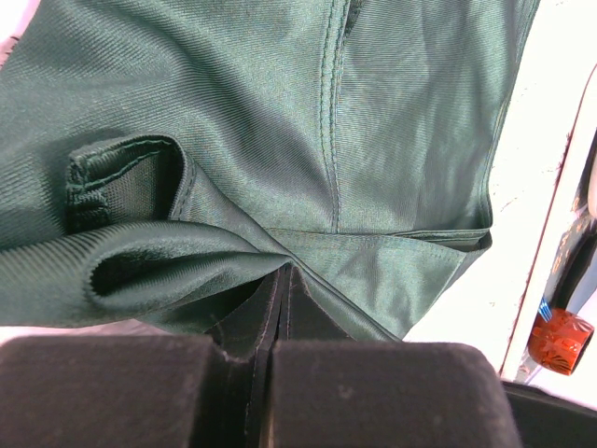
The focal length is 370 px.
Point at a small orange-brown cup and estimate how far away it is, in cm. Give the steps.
Location: (558, 341)
Endpoints: (544, 367), (571, 313)
Span in the image = sqrt((571 - 544)^2 + (367 - 313)^2) = 60 px
Physical span: about 8.0 cm
Depth = focal length * physical span / span in the image = 370 * 8.0 / 60 = 49.3 cm
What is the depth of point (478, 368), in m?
0.03
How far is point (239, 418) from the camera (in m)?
0.06
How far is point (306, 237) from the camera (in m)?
0.16
